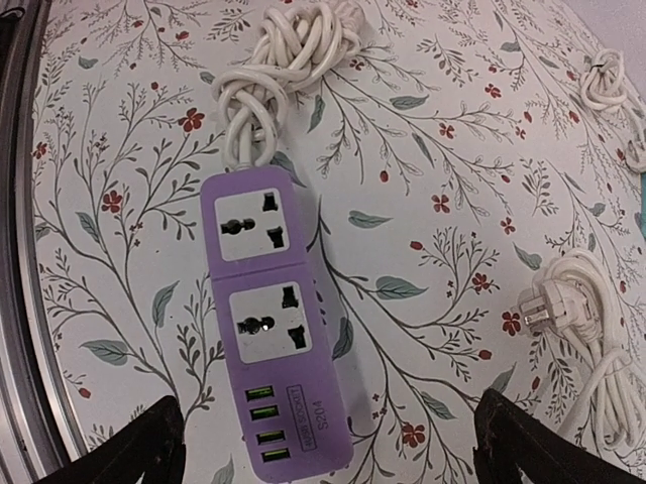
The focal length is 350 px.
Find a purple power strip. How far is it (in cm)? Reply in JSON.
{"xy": [315, 446], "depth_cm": 14.0}
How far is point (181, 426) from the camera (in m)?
0.09
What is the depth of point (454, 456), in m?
0.17
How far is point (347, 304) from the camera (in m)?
0.19
